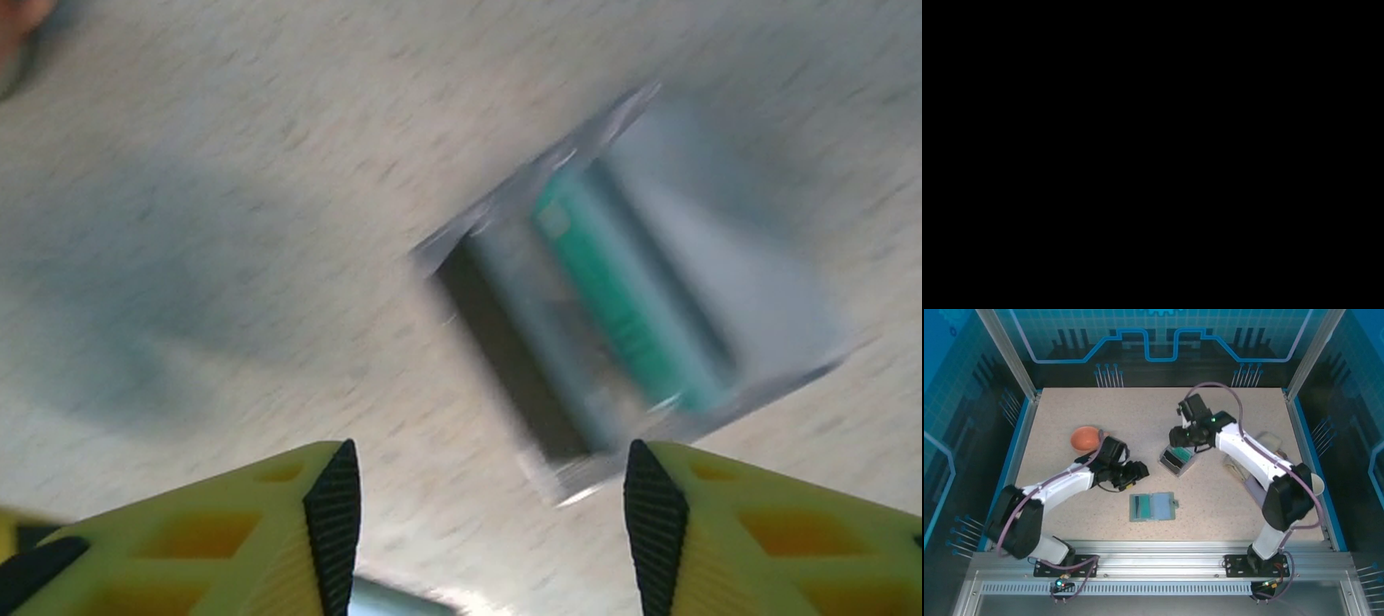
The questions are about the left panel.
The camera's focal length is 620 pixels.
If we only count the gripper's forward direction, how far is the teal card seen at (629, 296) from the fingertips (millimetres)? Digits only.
98
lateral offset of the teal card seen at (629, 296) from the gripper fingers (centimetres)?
right: 4.3
